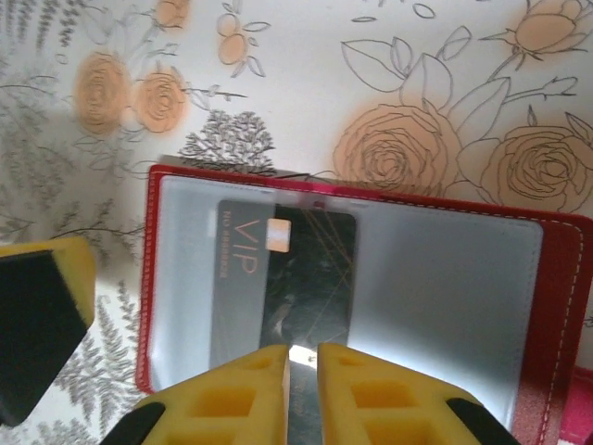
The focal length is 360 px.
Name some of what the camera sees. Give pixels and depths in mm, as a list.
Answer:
- credit card [283,278]: 130 mm

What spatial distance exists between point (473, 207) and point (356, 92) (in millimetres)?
53

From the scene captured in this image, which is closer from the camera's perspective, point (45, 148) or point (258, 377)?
point (258, 377)

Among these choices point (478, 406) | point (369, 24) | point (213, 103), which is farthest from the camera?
point (213, 103)

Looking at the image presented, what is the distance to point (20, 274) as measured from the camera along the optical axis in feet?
0.383

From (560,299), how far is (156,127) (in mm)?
162

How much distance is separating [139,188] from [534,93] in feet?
0.513

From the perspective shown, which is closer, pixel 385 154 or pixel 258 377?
pixel 258 377

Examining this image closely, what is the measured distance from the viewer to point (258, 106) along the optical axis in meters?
0.138

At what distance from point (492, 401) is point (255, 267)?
86 mm

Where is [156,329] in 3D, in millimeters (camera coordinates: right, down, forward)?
(-64, 48, 161)

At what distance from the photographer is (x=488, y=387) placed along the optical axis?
0.341 feet

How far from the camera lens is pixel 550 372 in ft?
0.320

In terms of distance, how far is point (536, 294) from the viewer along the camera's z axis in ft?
0.320

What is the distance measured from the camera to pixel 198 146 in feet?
0.496

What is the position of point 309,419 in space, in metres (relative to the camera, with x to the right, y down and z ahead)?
(0.004, 0.071, 0.129)

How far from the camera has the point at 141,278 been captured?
0.550 feet

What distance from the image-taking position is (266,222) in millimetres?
132
